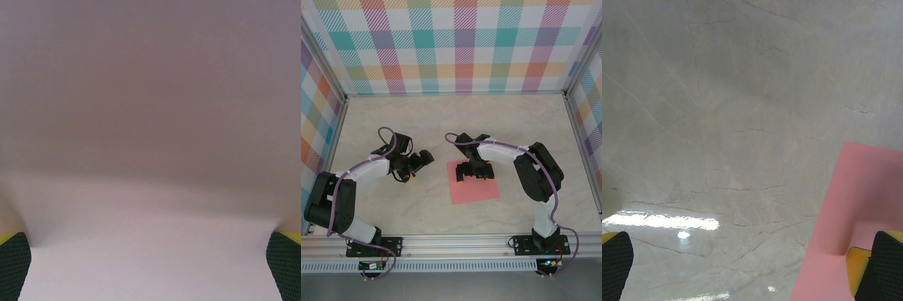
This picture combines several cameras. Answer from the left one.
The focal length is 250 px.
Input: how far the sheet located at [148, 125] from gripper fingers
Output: About 1.9 in straight-line.
